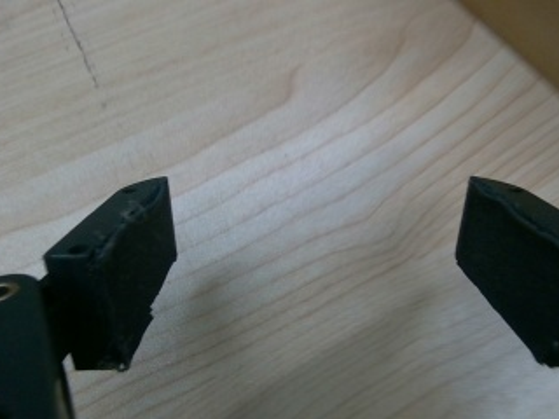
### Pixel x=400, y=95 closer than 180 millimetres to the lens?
Yes

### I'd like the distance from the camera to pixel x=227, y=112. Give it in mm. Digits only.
138

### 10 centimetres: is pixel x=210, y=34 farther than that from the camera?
Yes

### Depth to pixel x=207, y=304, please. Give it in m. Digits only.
0.110

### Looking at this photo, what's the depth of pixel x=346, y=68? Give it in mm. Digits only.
145

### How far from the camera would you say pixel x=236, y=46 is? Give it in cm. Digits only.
15.2

